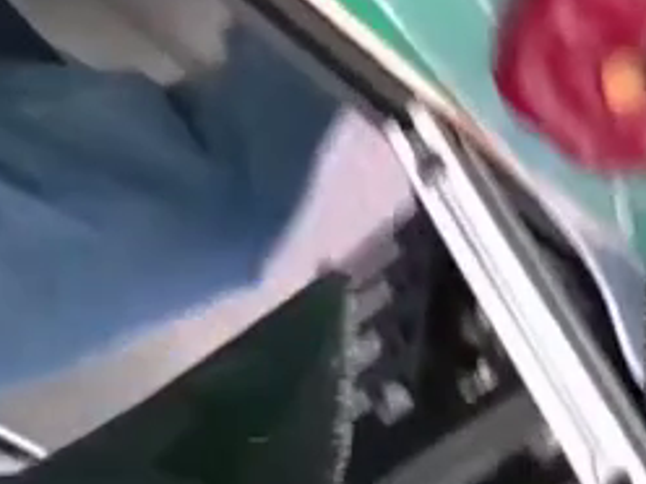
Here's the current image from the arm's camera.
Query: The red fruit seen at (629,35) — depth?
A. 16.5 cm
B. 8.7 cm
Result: A.
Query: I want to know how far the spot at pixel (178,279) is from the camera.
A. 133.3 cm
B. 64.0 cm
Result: B.
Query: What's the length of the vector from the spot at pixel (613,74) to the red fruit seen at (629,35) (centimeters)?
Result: 1.1 cm
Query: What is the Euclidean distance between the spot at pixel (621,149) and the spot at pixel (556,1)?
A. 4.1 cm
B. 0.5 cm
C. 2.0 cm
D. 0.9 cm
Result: A.
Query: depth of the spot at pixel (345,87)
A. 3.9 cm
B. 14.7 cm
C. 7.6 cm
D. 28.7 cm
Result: D.
